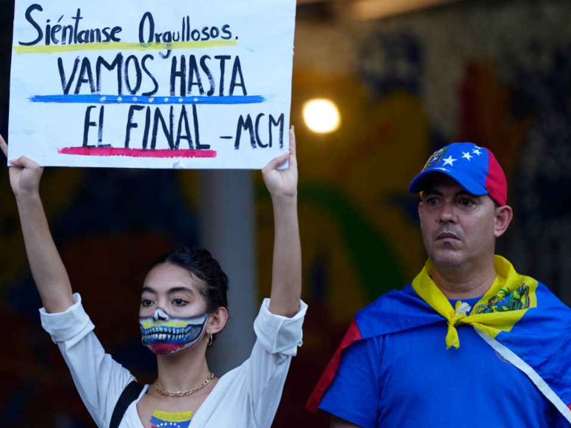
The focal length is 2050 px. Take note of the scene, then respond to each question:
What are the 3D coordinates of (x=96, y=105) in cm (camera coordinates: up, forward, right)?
(31, 577, -53)

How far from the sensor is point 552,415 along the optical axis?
565 centimetres

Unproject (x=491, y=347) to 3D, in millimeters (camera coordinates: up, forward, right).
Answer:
(-369, 5654, 569)

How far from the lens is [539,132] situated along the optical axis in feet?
54.6

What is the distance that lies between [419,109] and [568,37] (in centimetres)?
142

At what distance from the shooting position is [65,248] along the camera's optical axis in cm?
1562

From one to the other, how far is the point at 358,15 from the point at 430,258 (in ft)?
33.9

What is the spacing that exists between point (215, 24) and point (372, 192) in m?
10.5

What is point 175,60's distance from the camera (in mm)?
5793

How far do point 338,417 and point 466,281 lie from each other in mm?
543

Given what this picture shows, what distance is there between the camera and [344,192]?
16.1 m

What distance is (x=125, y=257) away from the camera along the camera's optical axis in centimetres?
1553

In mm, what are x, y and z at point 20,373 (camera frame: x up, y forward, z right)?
(-1214, 15517, -2014)

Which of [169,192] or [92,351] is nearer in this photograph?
[92,351]

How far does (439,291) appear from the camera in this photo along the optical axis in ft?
19.3

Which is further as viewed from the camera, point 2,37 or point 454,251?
point 2,37

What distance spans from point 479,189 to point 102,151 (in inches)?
42.6

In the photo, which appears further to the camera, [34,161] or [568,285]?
[568,285]

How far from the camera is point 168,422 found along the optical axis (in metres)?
5.46

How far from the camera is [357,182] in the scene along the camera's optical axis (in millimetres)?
16167

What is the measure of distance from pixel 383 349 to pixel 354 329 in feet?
0.53
